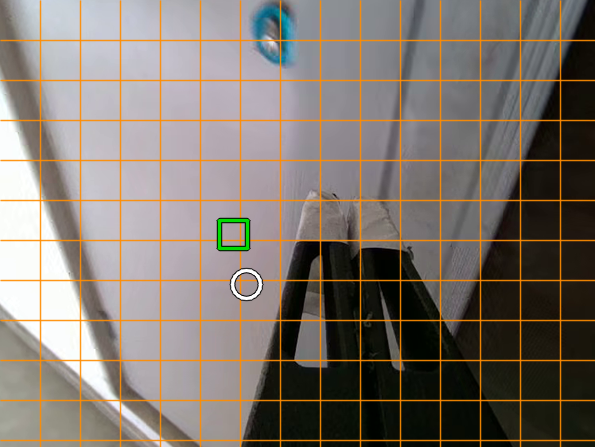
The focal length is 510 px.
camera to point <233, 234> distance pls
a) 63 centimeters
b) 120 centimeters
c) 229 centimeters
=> a
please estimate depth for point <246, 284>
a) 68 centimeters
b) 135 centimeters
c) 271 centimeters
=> a
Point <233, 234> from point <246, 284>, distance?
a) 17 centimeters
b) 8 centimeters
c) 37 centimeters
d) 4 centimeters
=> b
